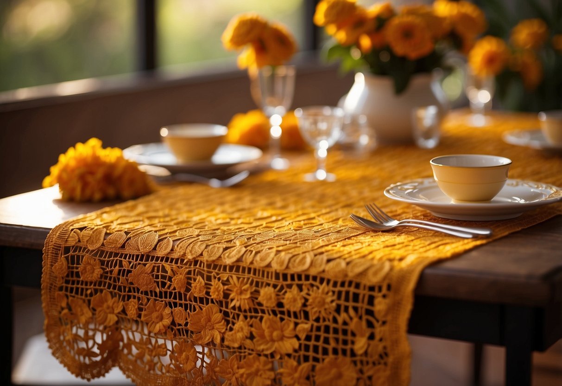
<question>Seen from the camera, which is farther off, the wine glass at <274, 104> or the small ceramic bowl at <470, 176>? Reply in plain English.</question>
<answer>Checking the wine glass at <274, 104> against the small ceramic bowl at <470, 176>, the farther from the camera turns out to be the wine glass.</answer>
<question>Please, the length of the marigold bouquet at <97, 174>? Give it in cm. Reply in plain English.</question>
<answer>The maximum extent of the marigold bouquet at <97, 174> is roughly 14 cm.</answer>
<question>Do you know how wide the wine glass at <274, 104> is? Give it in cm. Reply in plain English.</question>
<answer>For the wine glass at <274, 104>, the width is 6 cm.</answer>
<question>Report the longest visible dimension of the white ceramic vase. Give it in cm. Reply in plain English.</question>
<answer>In real life, the white ceramic vase is about 19 cm long.</answer>
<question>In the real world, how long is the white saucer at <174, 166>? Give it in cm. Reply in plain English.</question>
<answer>Along its longest axis, the white saucer at <174, 166> measures 21 cm.</answer>
